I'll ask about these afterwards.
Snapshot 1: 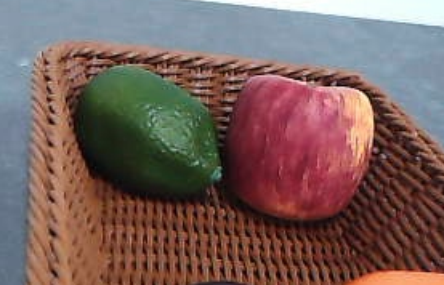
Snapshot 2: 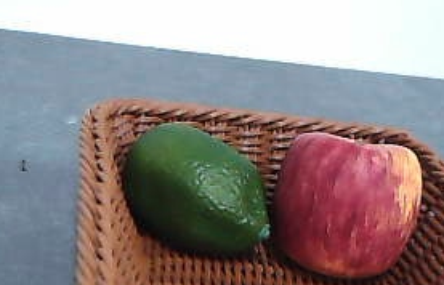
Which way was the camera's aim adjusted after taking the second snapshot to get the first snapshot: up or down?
down

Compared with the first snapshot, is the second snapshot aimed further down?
no

